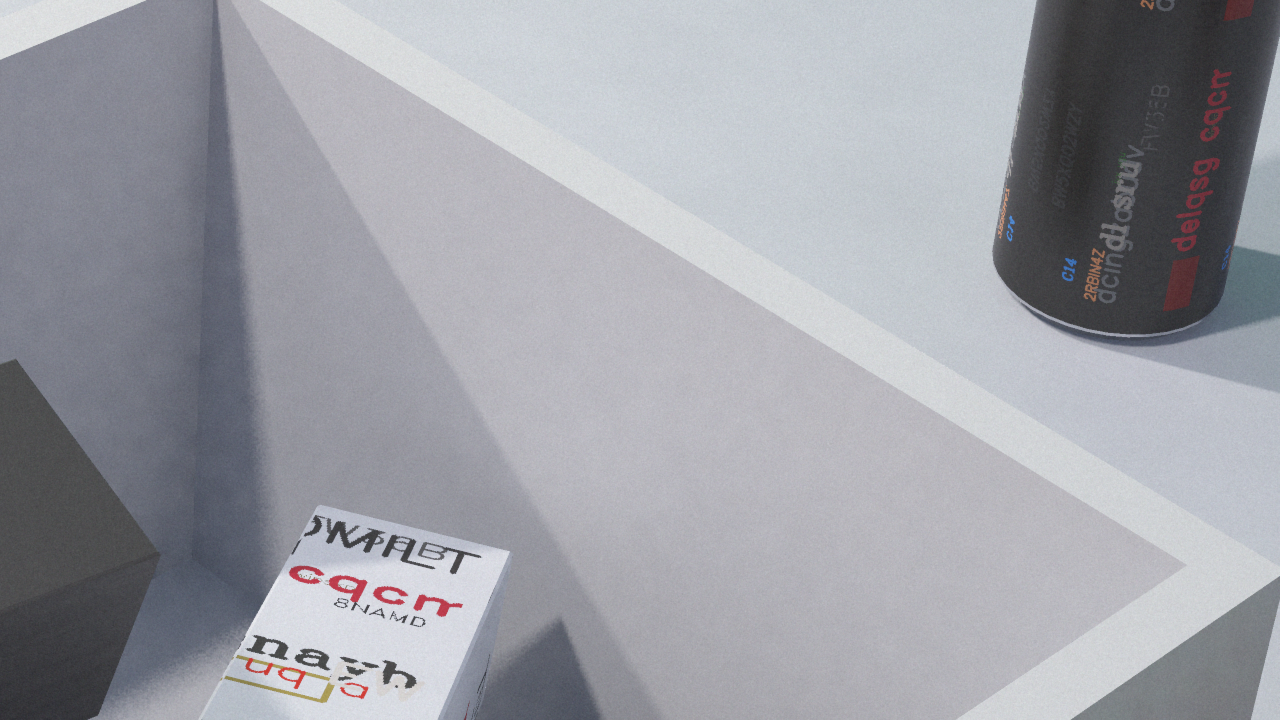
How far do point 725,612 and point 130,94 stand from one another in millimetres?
178

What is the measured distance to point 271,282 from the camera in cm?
91.6

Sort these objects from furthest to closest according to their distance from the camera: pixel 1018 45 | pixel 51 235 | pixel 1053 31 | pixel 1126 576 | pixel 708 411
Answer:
pixel 1018 45 → pixel 1053 31 → pixel 51 235 → pixel 708 411 → pixel 1126 576

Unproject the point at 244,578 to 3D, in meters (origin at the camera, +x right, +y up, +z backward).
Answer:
(-0.096, -0.053, -0.971)

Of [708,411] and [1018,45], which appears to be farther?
[1018,45]

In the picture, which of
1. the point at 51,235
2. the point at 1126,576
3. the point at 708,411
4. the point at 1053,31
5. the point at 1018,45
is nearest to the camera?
the point at 1126,576

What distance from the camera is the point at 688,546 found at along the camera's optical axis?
84.6 centimetres

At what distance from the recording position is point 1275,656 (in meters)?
1.00

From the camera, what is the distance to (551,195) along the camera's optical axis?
2.737ft

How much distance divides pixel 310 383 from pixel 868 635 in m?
0.17

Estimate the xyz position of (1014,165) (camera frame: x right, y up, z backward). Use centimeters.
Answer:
(10.3, 5.4, -109.9)

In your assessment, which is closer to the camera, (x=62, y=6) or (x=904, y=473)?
(x=904, y=473)

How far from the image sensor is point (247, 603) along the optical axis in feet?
3.19

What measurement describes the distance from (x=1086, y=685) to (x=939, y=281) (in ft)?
1.36

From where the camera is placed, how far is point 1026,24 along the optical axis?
1242 millimetres

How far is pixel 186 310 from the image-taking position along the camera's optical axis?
0.94 m

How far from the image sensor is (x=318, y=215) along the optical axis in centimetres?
89.4

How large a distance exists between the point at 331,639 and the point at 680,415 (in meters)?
0.09

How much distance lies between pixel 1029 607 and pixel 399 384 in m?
0.18

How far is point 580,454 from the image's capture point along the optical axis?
2.822ft

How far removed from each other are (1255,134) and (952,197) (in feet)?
0.35

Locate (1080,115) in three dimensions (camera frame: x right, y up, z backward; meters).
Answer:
(0.118, 0.065, -1.066)
